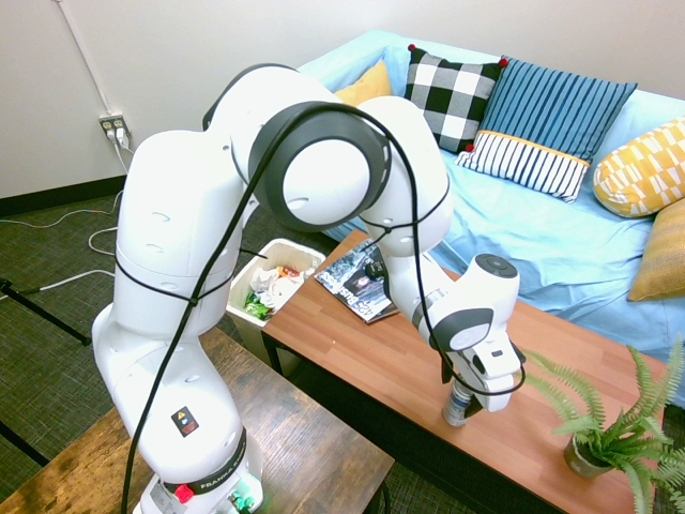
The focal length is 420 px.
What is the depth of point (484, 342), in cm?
69.3
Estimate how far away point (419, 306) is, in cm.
64.5
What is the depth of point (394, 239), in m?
0.467
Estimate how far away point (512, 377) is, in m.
0.694
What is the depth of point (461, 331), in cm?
61.2
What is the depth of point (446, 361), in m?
0.854
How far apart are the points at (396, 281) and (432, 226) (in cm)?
24.0
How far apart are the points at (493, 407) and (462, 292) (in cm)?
22.8
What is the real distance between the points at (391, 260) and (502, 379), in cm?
27.5
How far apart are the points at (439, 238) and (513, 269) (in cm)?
22.5
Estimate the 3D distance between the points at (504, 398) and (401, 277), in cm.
27.0
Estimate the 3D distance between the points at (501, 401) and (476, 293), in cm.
21.3
